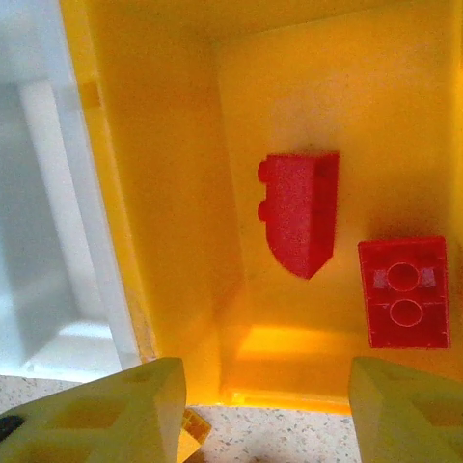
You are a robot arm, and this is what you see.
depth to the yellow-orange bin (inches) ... 5.7
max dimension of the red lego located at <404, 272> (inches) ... 1.7
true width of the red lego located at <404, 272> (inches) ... 1.2
